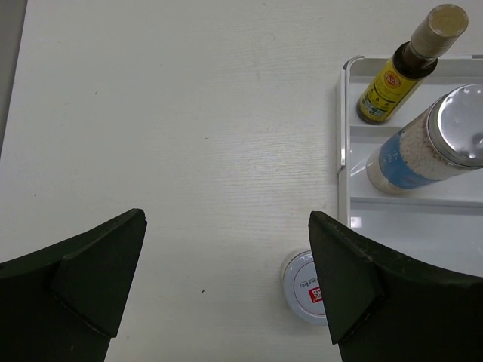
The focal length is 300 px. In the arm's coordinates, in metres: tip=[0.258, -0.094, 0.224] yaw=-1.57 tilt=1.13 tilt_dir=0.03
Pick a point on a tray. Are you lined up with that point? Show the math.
Tray: at (432, 224)
Going straight down, the gripper lands at: (246, 240)
Offset right in the picture ≈ 0.211 m
Offset up in the picture ≈ 0.015 m
Picture right, in the arm's axes = (cos(yaw), sin(yaw)) = (cos(-1.57), sin(-1.57)) = (0.001, -1.000)
Picture up, in the arm's axes = (-sin(yaw), cos(yaw)) = (1.000, 0.001)
Move = offset right × picture right + offset up × picture up = 0.211 × (0.001, -1.000) + 0.015 × (1.000, 0.001) = (0.015, -0.211) m
New position = tip + move = (0.258, -0.094) + (0.015, -0.211) = (0.273, -0.305) m
Distance to move = √(0.015² + (-0.211)²) = 0.212 m
Lined up (within 0.02 m)? 0.212 ≥ 0.02, so no
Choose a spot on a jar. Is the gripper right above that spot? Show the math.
Jar: at (438, 147)
Going straight down, the gripper lands at: (246, 240)
Offset right in the picture ≈ 0.143 m
Offset up in the picture ≈ 0.055 m
Picture right, in the arm's axes = (cos(yaw), sin(yaw)) = (cos(-1.57), sin(-1.57)) = (0.001, -1.000)
Picture up, in the arm's axes = (-sin(yaw), cos(yaw)) = (1.000, 0.001)
Move = offset right × picture right + offset up × picture up = 0.143 × (0.001, -1.000) + 0.055 × (1.000, 0.001) = (0.055, -0.143) m
New position = tip + move = (0.258, -0.094) + (0.055, -0.143) = (0.313, -0.237) m
Distance to move = √(0.055² + (-0.143)²) = 0.153 m
Lined up (within 0.02 m)? 0.153 ≥ 0.02, so no
